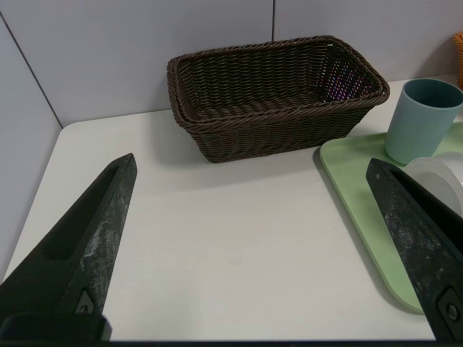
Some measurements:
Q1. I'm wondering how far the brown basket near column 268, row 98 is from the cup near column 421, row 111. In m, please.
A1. 0.261 m.

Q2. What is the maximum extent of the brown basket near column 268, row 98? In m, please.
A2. 0.295 m.

